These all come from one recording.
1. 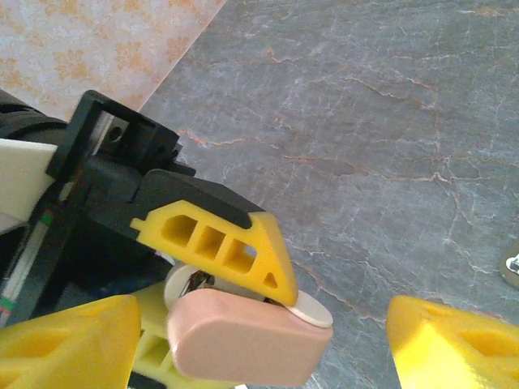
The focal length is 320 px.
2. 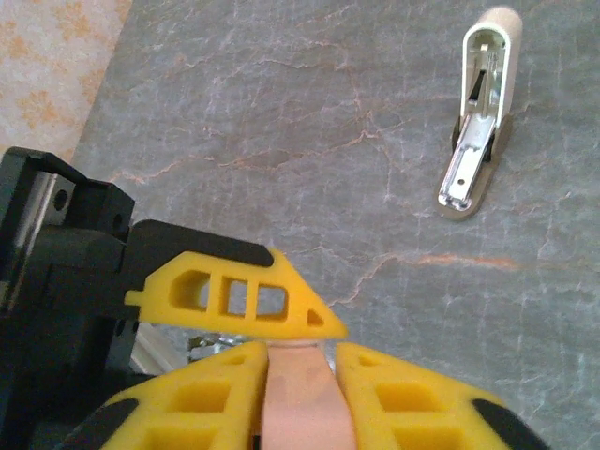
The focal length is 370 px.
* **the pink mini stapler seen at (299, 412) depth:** 6.2 cm
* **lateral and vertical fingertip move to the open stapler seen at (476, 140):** 9.9 cm right / 2.3 cm up
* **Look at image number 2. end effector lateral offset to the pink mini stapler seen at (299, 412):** 0.1 cm left
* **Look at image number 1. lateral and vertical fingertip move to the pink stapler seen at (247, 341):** 0.5 cm left / 1.1 cm down
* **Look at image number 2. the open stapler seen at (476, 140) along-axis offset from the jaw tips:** 14.1 cm
